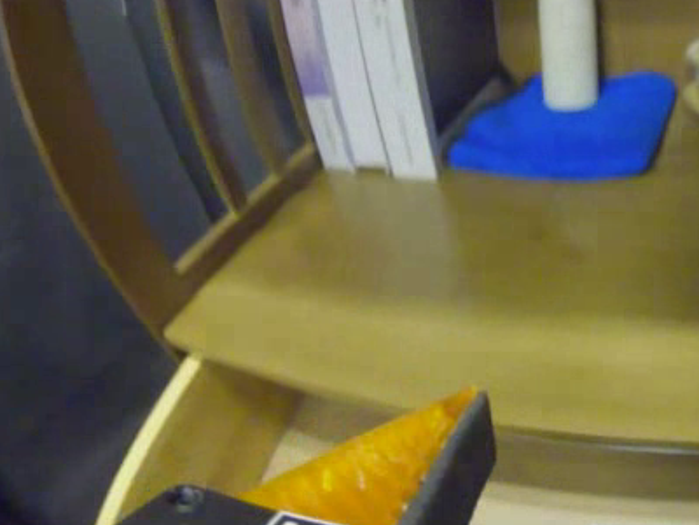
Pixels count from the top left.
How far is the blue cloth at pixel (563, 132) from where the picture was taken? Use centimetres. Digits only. 35.1
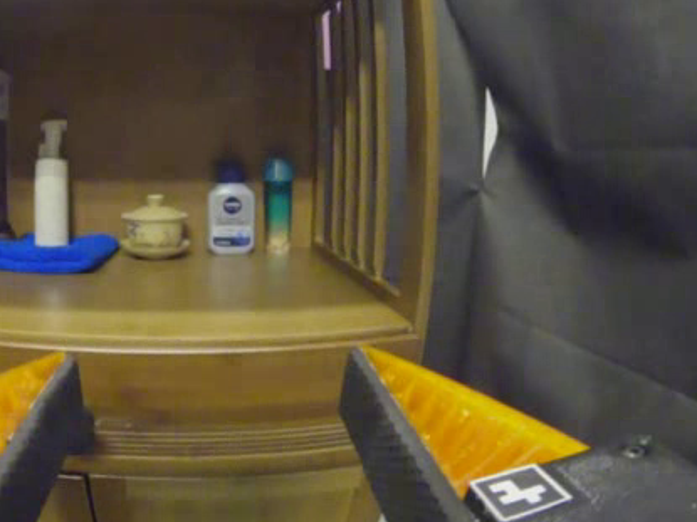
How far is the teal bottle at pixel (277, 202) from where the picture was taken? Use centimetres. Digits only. 71.5
